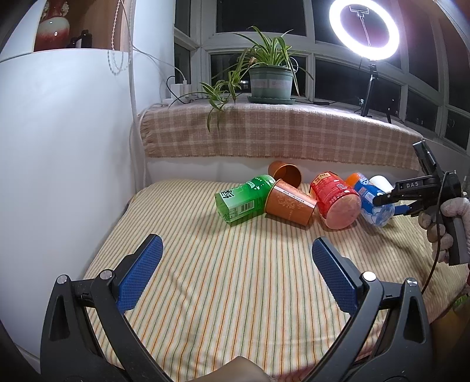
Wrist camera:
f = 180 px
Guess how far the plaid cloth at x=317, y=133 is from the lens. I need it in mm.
Looks like 405 millimetres.

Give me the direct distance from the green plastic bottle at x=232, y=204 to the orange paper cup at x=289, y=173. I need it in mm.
~174 millimetres

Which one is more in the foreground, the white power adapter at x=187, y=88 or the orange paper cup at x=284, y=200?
The orange paper cup sits closer.

